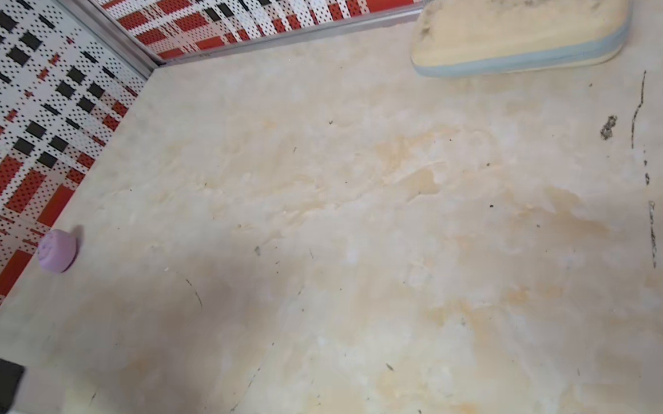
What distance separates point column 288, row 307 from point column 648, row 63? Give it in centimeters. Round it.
About 33cm.
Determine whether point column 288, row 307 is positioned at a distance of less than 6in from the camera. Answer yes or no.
No.
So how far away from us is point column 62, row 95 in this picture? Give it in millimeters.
731mm from the camera.
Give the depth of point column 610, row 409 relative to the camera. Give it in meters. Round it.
That's 0.18m.
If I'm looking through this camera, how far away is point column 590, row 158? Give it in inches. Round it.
Its depth is about 10in.
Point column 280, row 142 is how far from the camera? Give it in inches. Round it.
Point column 280, row 142 sits about 18in away.
